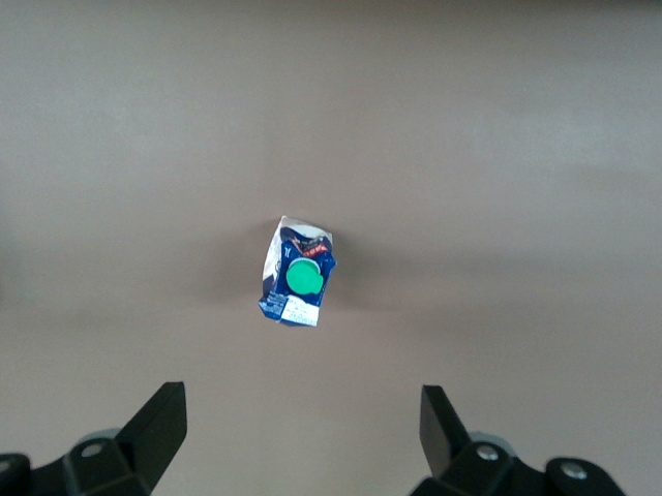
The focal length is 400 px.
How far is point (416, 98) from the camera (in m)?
0.54
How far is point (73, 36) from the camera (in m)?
0.51
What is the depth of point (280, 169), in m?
0.55
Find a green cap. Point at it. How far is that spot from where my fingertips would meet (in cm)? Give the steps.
Where the fingertips would meet: pixel (307, 395), depth ~ 16.4 cm
Green cap: pixel (304, 278), depth ~ 38.1 cm
Ahead = object depth - fingertip depth = 38.1 - 16.4 = 21.7 cm
Right of the fingertips ~ -1.7 cm
Down from the fingertips ~ -3.2 cm
Total distance = sqrt(ahead**2 + right**2 + down**2) = sqrt(21.7**2 + (-1.7)**2 + (-3.2)**2) = 22.0 cm
